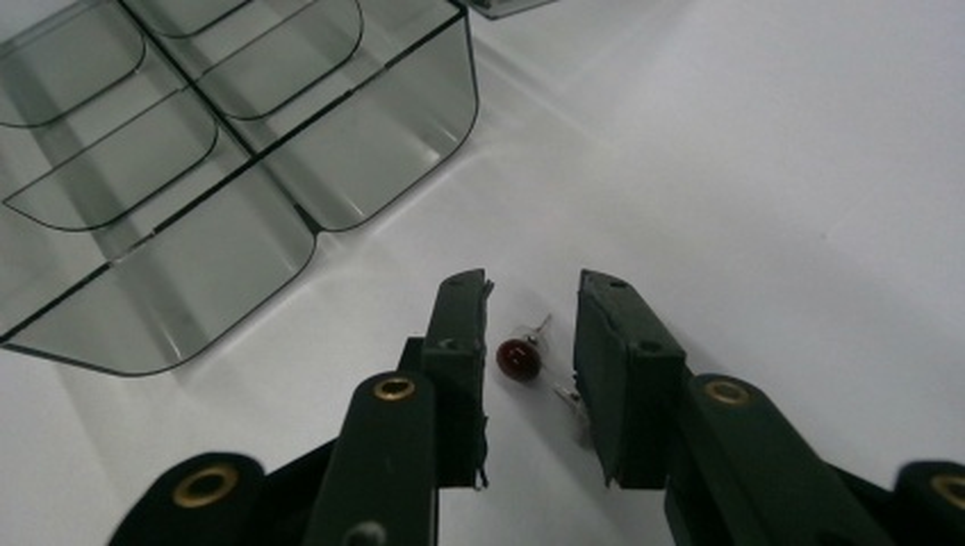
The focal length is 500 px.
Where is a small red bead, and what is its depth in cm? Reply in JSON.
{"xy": [517, 356], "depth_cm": 12.1}
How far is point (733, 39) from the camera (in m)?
0.165
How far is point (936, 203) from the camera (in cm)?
13.3
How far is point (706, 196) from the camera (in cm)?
14.2
